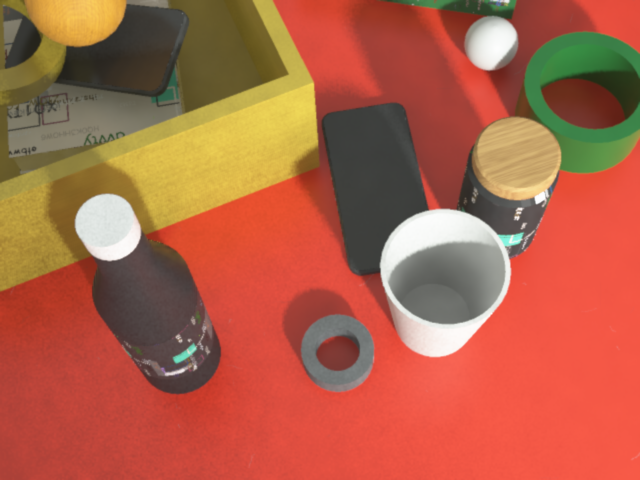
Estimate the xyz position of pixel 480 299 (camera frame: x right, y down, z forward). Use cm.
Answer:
(11.2, 4.2, 66.9)

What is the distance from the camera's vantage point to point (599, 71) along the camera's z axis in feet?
2.508

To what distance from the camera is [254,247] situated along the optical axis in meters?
0.731

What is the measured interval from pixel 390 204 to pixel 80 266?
24.2 centimetres

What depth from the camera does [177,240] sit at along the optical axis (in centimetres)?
73.5

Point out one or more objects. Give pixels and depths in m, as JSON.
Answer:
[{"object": "phone", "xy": [372, 178], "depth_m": 0.742}, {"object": "cup", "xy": [443, 279], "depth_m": 0.702}]

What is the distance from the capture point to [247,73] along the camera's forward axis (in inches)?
31.16

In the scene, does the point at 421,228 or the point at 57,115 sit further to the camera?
the point at 57,115

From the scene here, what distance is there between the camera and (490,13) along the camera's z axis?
0.805 metres

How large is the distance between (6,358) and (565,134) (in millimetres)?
444

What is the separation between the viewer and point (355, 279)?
717 millimetres

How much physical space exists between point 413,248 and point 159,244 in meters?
0.186

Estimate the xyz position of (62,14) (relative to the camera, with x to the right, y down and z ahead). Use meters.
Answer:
(-0.179, -0.157, 0.665)

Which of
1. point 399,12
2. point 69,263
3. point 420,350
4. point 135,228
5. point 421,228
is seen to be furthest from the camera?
point 399,12

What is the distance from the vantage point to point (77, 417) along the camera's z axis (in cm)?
68.2

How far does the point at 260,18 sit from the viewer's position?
2.215ft

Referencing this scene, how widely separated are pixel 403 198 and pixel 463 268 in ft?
0.284

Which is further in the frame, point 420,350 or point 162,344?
point 420,350
